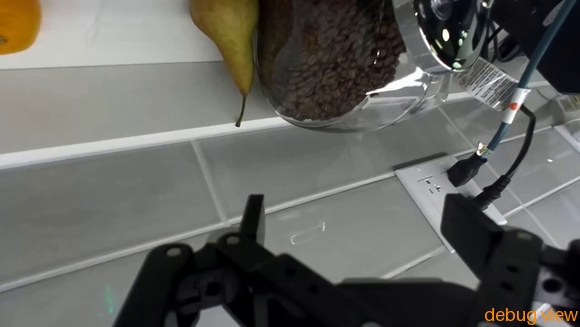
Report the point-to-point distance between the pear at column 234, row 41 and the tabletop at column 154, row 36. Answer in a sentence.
As the crow flies, the pear at column 234, row 41 to the tabletop at column 154, row 36 is 93mm.

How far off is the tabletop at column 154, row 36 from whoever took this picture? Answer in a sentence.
Seen from the camera, the tabletop at column 154, row 36 lies at a depth of 350mm.

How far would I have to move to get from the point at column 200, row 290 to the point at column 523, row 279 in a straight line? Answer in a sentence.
distance from the point at column 200, row 290 to the point at column 523, row 279 is roughly 95mm

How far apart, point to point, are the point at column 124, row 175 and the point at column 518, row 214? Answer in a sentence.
The real-world distance between the point at column 124, row 175 and the point at column 518, row 214 is approximately 486mm.

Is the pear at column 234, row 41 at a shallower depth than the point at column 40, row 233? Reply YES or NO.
NO

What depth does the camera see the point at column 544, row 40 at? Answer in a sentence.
The camera's distance to the point at column 544, row 40 comes out to 342mm.

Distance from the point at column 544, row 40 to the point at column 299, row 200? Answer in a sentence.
A string stretched from the point at column 299, row 200 to the point at column 544, row 40 would measure 302mm.

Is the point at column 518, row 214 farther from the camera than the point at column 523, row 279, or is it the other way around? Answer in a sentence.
Comparing the point at column 518, row 214 with the point at column 523, row 279, the object at greater depth is the point at column 518, row 214.

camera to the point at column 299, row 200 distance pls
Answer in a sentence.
Seen from the camera, the point at column 299, row 200 lies at a depth of 355mm.

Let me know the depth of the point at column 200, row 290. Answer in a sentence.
The distance between the lens and the point at column 200, row 290 is 111mm.

